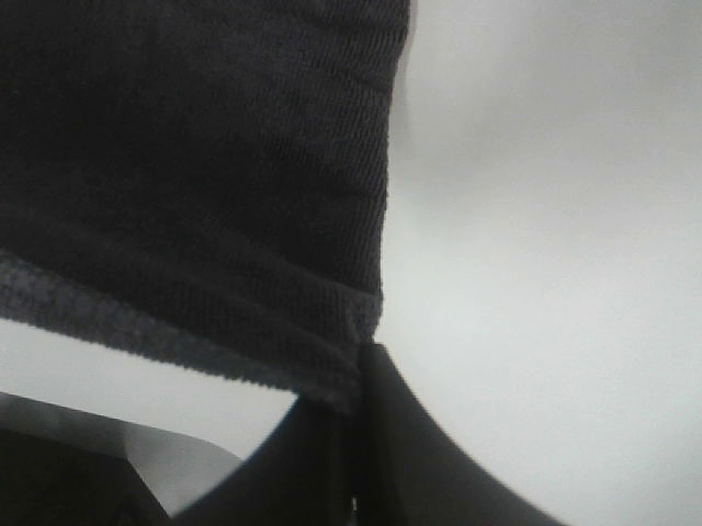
Operator: Work out how far the surface at (257, 128) is from the surface at (238, 449). [cm] A rough figure will do.
Robot: The surface at (238, 449) lies at a distance from the surface at (257, 128) of about 17 cm.
Operator: Note to self: check how much farther the surface at (677, 326) is from the camera than the surface at (342, 454). [cm] A rough figure will do.
Robot: Compared with the surface at (342, 454), the surface at (677, 326) is farther from the lens by 14 cm.
Operator: Camera distance of the surface at (516, 370)? [cm] A rough figure will do.
Robot: The estimated depth of the surface at (516, 370) from the camera is 23 cm.
